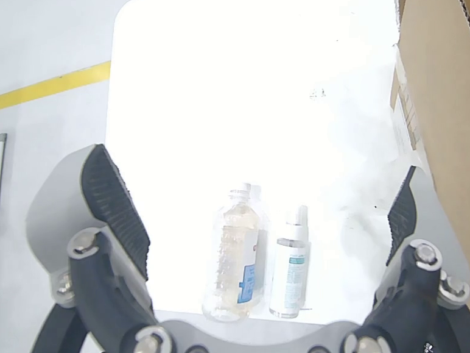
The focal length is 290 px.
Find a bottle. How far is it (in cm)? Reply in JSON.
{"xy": [231, 280], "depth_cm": 38.0}
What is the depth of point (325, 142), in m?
0.402
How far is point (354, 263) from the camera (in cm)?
37.3
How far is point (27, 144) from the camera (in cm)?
154.9
